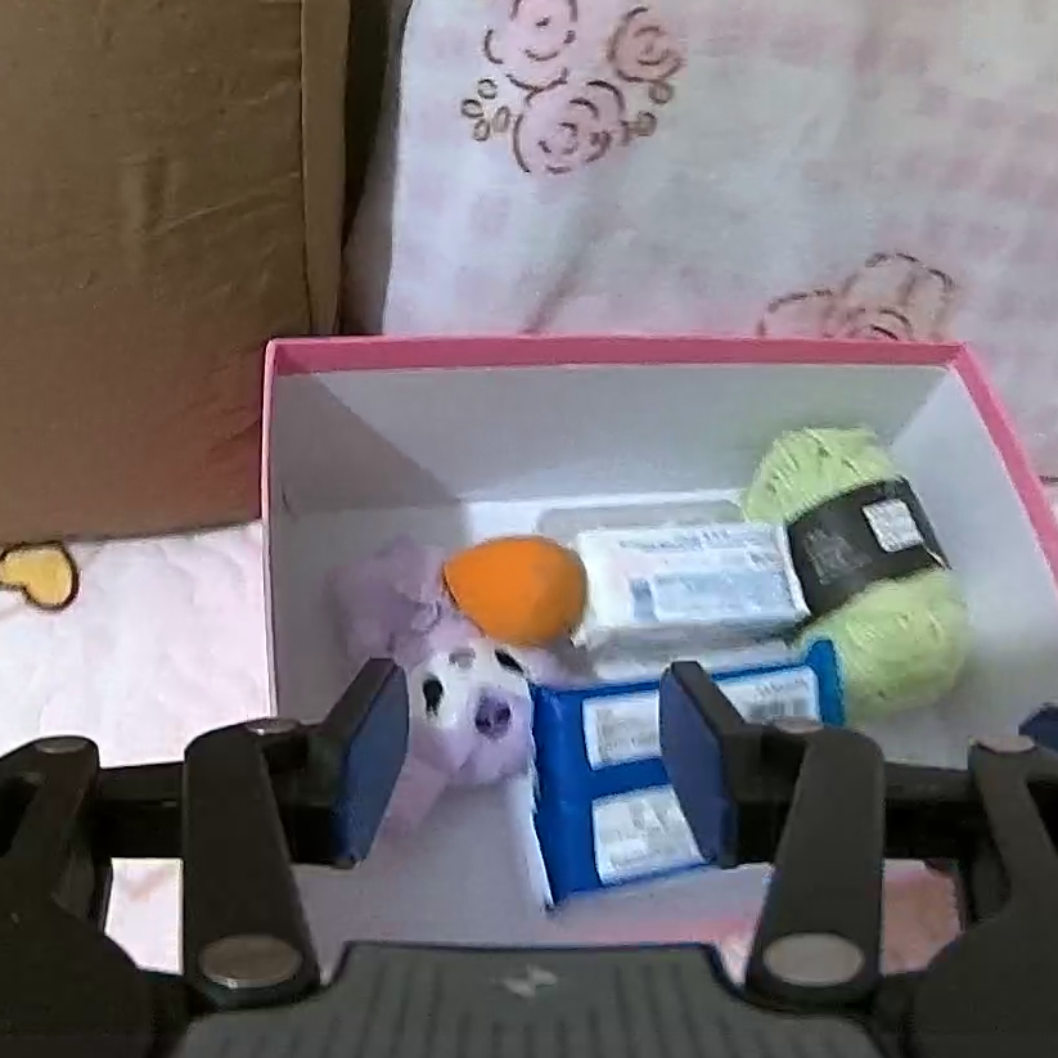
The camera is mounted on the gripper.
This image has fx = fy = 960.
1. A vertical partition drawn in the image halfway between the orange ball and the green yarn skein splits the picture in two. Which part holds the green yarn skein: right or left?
Right
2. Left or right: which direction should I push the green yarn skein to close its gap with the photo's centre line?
Left
